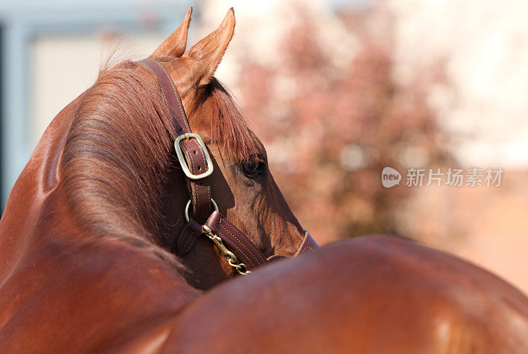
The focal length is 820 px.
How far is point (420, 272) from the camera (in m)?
1.019
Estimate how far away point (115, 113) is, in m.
1.501
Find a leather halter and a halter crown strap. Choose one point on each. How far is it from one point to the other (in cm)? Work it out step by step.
Leather halter: pixel (202, 189), depth ~ 159.0 cm
Halter crown strap: pixel (186, 144), depth ~ 158.1 cm
Offset across the image ~ 9.2 cm
Depth offset = 159.0 - 158.1 = 0.9 cm
Distance = sqrt(offset across the image**2 + depth offset**2) = sqrt(9.2**2 + 0.9**2) = 9.2 cm
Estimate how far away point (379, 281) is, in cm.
101.9
